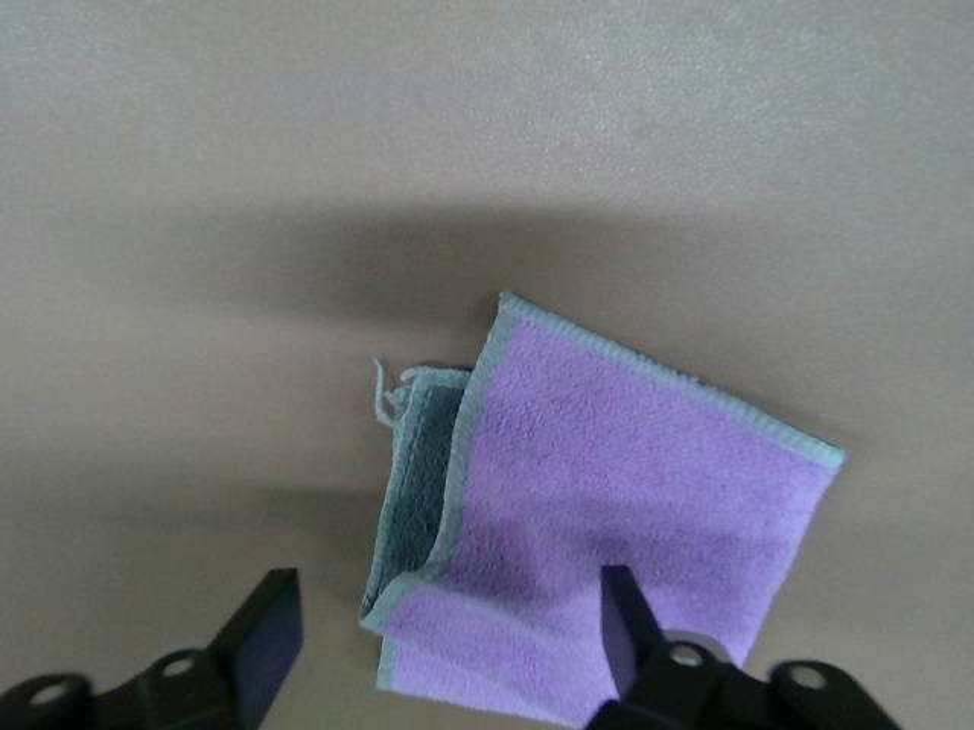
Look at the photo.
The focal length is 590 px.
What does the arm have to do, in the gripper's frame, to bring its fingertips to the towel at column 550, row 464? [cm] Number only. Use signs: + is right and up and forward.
(3, 3, 1)
